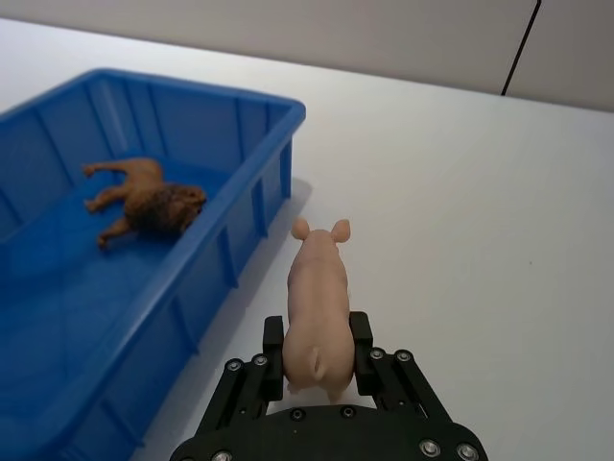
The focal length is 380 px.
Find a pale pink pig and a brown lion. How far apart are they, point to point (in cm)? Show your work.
Pale pink pig: pixel (317, 299), depth: about 16.0 cm
Brown lion: pixel (145, 202), depth: about 24.5 cm
Difference in the image plane: about 11.9 cm
Depth difference = 24.5 - 16.0 = 8.5 cm
Straight-line distance = sqrt(difference in the image plane^2 + depth difference^2) = sqrt(11.9^2 + 8.5^2) = 14.6 cm
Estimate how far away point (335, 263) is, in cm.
17.4
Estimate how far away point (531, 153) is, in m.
0.366
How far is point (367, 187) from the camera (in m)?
0.319
